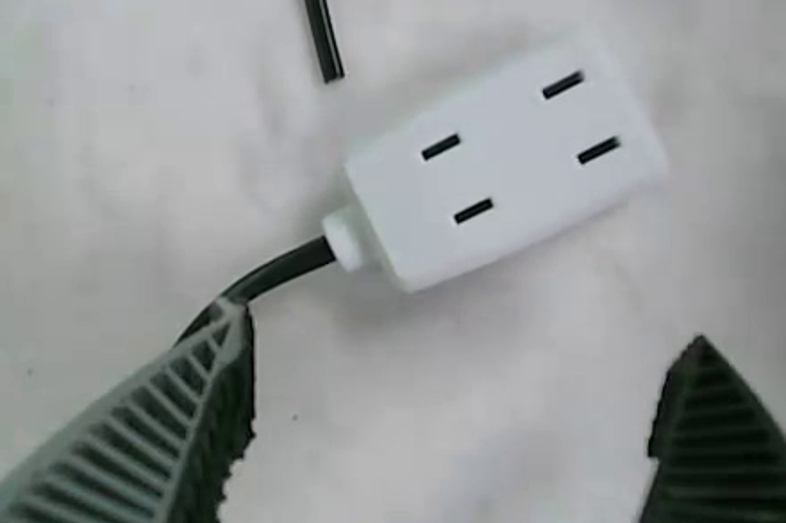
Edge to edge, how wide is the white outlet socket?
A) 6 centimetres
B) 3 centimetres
B
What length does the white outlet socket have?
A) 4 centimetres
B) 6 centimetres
B
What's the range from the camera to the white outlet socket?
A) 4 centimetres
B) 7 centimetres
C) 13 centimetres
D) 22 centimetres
C
